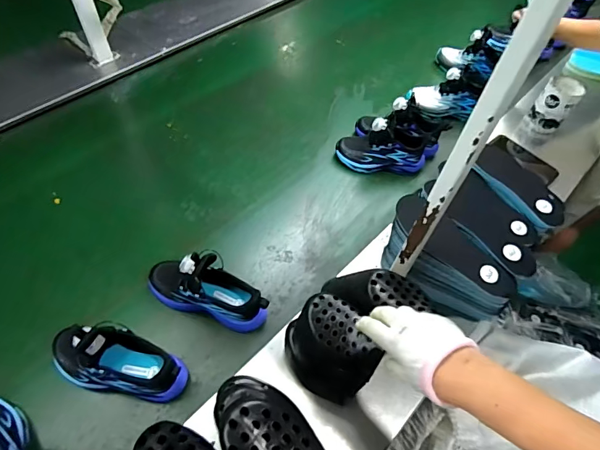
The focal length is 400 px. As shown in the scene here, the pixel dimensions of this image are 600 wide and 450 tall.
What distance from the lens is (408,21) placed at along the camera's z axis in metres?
1.388

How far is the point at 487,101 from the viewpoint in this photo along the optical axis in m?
0.369

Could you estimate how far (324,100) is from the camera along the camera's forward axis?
1.093 meters

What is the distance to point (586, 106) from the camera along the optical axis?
4.253 feet

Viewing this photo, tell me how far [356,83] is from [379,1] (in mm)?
527

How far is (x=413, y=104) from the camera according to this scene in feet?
3.004

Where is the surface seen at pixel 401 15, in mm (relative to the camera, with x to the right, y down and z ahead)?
(358, -742, 1417)

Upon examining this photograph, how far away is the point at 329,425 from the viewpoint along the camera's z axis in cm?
61.1

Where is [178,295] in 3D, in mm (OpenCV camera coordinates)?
(-203, 118, 667)

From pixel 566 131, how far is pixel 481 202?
850 millimetres

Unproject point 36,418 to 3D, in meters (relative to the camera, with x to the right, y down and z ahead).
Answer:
(-0.403, 0.297, 0.614)

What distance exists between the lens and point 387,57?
128.4 centimetres

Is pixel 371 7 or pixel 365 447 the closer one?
pixel 365 447

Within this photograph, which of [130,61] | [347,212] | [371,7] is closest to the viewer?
[347,212]

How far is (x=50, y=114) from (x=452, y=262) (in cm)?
97.8

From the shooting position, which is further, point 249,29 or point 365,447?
point 249,29

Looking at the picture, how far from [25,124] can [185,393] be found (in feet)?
2.483

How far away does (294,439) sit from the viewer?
1.316 feet

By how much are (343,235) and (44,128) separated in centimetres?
75.5

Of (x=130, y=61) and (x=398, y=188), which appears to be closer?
(x=398, y=188)

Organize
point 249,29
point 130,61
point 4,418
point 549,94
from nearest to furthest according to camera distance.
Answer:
point 4,418, point 549,94, point 130,61, point 249,29

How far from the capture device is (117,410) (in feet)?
2.010

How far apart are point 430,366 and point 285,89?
2.965ft
